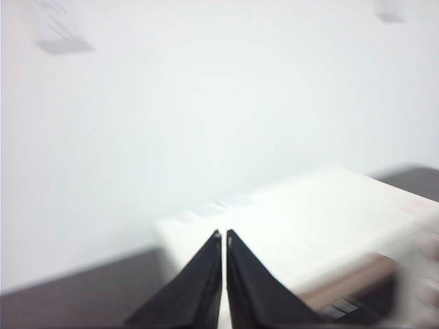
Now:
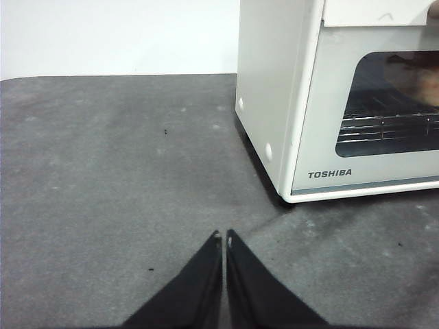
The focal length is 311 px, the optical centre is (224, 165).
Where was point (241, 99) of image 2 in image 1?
hidden
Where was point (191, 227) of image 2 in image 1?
out of view
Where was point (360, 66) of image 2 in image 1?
out of view
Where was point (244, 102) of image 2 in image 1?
hidden
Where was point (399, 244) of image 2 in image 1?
out of view
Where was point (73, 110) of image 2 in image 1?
out of view
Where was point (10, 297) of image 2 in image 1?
out of view
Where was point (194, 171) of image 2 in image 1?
out of view
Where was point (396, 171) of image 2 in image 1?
out of view
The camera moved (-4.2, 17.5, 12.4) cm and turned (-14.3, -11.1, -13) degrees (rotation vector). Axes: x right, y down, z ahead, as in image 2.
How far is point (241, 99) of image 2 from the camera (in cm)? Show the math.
Match in image 1: hidden, so can't triangulate
Depth by eye ≈ 40.9 cm
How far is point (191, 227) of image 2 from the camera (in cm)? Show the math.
Match in image 1: out of view, so can't triangulate
Depth by eye ≈ 29.2 cm
